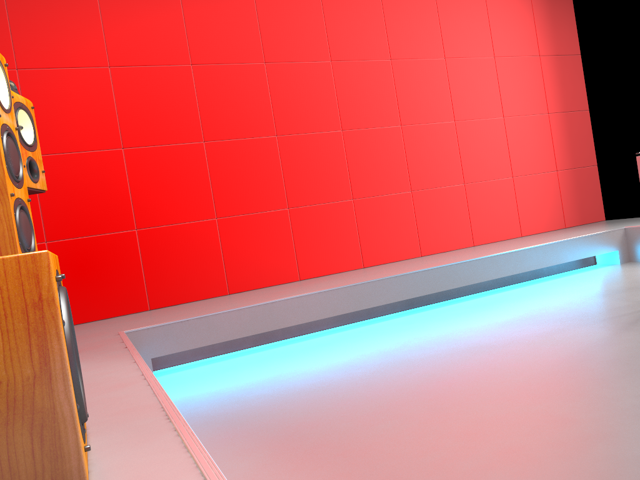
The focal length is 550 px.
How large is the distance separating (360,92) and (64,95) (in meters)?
1.98

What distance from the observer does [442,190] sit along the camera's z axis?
4293 millimetres

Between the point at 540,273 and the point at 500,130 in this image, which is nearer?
the point at 540,273

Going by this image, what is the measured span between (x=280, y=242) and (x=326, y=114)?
0.97 metres

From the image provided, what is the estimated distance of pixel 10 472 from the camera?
78 cm

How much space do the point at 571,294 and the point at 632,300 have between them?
42 centimetres

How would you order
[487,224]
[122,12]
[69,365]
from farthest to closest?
[487,224], [122,12], [69,365]

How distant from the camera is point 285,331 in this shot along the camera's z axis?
310cm

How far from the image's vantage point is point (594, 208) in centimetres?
494

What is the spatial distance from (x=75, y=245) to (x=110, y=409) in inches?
87.9

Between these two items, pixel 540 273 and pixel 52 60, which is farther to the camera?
pixel 540 273

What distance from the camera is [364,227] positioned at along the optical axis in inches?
158

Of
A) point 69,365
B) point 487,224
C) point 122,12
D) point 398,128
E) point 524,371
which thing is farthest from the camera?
point 487,224

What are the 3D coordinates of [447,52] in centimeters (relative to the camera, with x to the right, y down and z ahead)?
(100, -148, 437)

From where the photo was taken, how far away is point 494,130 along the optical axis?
178 inches

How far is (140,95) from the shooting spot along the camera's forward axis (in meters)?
3.42

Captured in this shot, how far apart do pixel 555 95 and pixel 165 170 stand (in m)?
3.39

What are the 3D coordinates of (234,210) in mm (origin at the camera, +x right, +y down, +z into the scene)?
(-562, -190, 3628)

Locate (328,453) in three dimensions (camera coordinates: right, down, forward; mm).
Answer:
(22, 553, 1436)

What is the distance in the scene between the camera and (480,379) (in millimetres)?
1847

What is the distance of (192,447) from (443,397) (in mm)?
1008

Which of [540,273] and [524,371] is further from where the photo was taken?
[540,273]

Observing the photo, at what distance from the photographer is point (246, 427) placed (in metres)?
1.73
